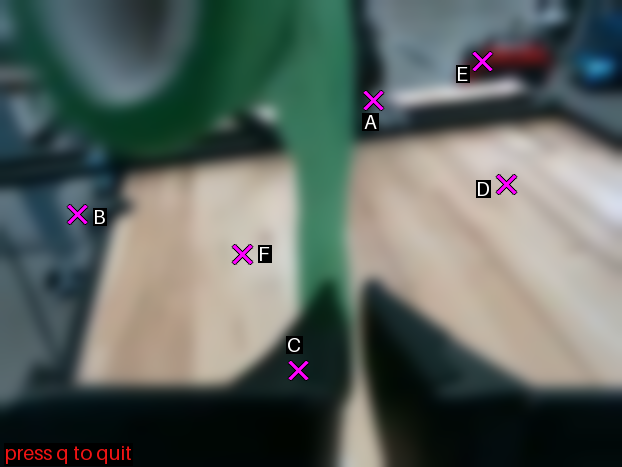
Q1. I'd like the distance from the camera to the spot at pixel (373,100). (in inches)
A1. Approximately 26.7 inches

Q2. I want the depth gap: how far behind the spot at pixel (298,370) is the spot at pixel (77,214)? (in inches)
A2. Approximately 60.1 inches

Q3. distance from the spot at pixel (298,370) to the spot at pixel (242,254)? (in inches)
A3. Approximately 16.5 inches

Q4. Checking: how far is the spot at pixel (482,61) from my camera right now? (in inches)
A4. Approximately 96.5 inches

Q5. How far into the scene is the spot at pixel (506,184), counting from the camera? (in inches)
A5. Approximately 22.2 inches

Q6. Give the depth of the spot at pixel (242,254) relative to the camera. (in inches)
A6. Approximately 18.6 inches

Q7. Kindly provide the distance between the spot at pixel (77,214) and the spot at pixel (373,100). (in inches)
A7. Approximately 53.2 inches

